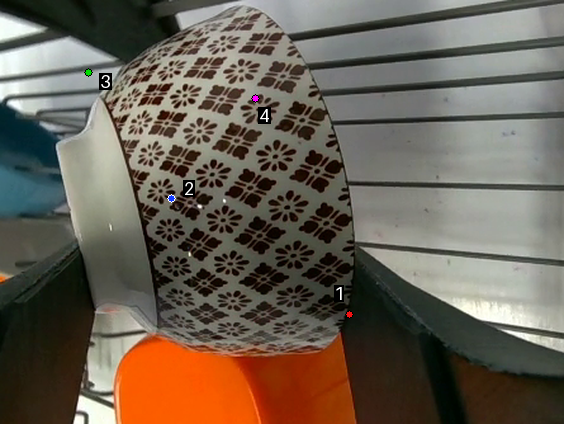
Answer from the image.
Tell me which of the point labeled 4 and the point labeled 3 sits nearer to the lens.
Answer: That would be the point labeled 4.
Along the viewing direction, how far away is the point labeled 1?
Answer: The depth is 13.4 cm.
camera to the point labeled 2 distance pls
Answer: Around 10.9 cm.
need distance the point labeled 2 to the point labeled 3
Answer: Looks like 30.5 cm.
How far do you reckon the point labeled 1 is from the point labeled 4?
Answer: Looks like 6.2 cm.
